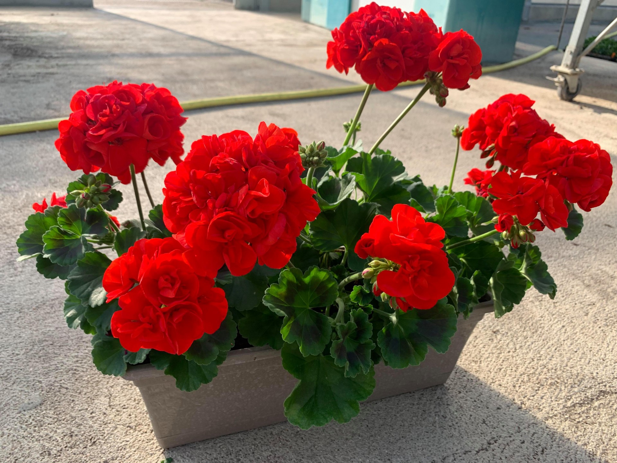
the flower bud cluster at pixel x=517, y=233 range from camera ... 32 inches
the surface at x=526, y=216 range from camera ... 31 inches
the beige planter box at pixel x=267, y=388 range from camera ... 37 inches
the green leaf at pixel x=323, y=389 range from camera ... 34 inches
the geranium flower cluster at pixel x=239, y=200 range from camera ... 26 inches
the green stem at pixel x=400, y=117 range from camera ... 38 inches
